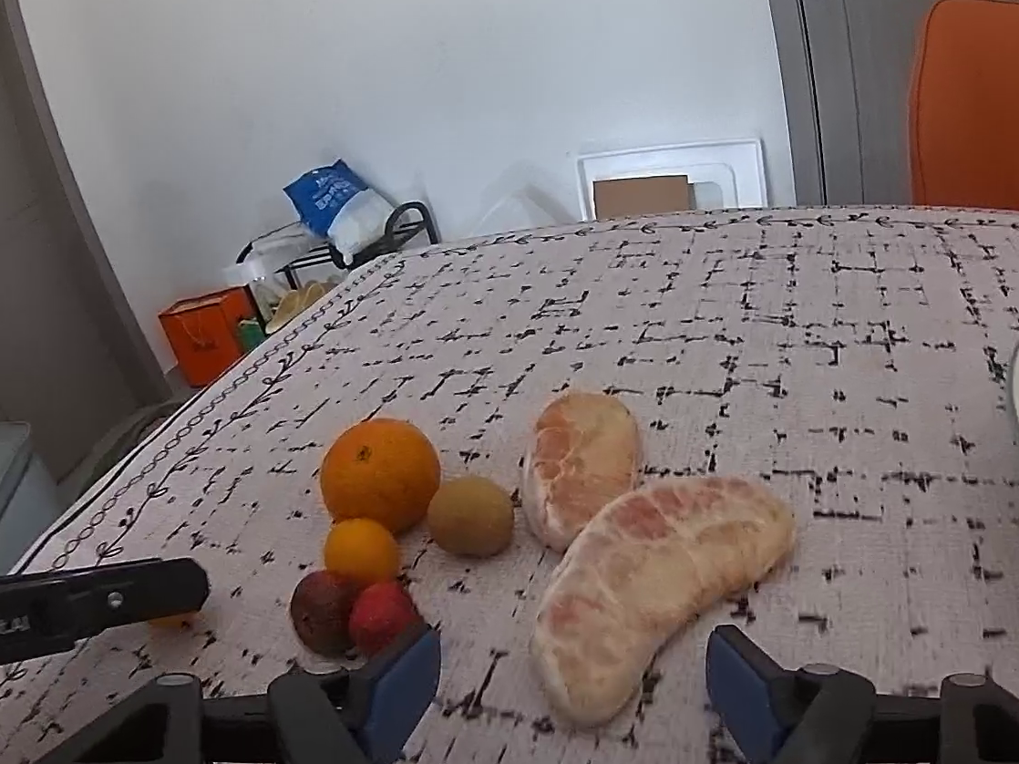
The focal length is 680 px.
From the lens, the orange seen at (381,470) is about 0.22m away.
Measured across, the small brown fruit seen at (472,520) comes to 0.03m.
